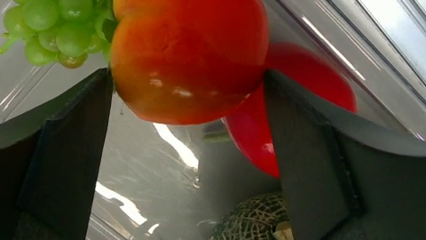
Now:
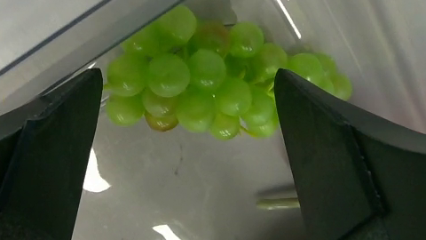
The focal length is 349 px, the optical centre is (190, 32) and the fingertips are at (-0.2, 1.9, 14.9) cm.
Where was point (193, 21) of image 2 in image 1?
out of view
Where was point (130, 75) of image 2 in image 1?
[17, 18]
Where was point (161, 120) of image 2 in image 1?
[72, 57]
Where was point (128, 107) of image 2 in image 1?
[35, 48]
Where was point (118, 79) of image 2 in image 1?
[12, 24]
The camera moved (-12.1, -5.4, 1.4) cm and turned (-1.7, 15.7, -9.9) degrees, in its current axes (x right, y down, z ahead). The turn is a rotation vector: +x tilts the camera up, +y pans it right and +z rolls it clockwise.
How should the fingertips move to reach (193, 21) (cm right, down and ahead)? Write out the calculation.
In image 1: out of view, so can't triangulate
Estimated depth ≈ 15.6 cm
Right of the camera = (x - centre x) × depth / focal length = (193 - 190) × 15.6 / 349 = 0.1 cm
Down from the camera = (y - centre y) × depth / focal length = (21 - 32) × 15.6 / 349 = -0.5 cm
Offset = (right, down, depth) - fingertips = (0.1, -0.5, 15.6) - (-0.2, 1.9, 14.9) = (0.3, -2.4, 0.7) cm
Would the fingertips close on that exact spot? no
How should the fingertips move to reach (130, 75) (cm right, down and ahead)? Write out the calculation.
In image 1: (17, 18)
Lens distortion: small
With the camera's turn undone = (17, 18) rotated by (1.7, -15.7, 9.9) degrees = (-118, -42)
Disparity in x = -118 - 130 = -248 px
Pixels from centre = -118 - 190 = -308 px
Depth = (focal length × move right - pixels from centre × move ahead) / disparity = (349 × (-12.1) - (-308) × 1.4) / (-248) = (-4222.9 - (-431.2)) / (-248) = -3791.7 / (-248) = 15.3 cm
Right of the camera = (x - centre x) × depth / focal length = (130 - 190) × 15.3 / 349 = -2.6 cm
Down from the camera = (y - centre y) × depth / focal length = (75 - 32) × 15.3 / 349 = 1.9 cm
Offset = (right, down, depth) - fingertips = (-2.6, 1.9, 15.3) - (-0.2, 1.9, 14.9) = (-2.4, 0.0, 0.4) cm
Would the fingertips close on that exact spot? maybe
